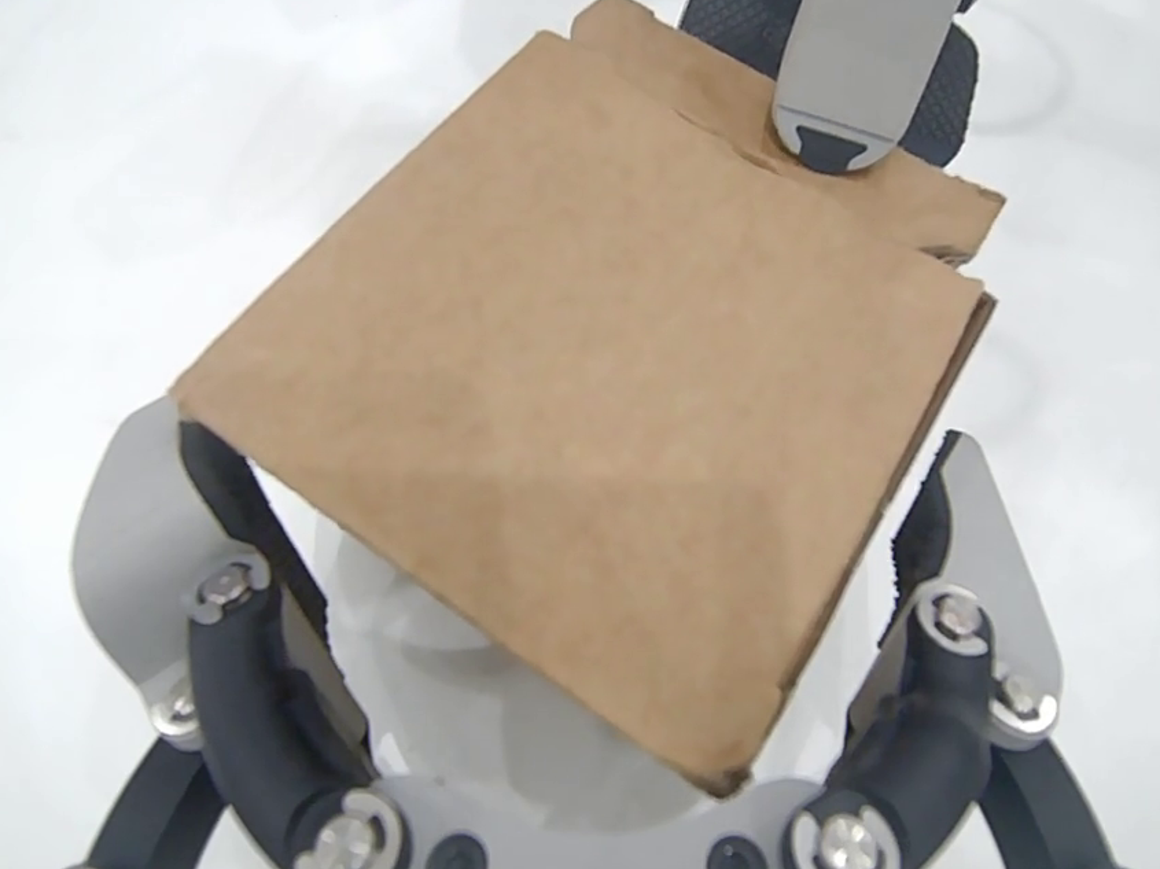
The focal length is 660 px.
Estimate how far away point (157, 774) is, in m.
0.07
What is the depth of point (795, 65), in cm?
9.9
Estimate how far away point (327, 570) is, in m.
0.15
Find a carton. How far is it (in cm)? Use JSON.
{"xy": [577, 385], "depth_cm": 8.8}
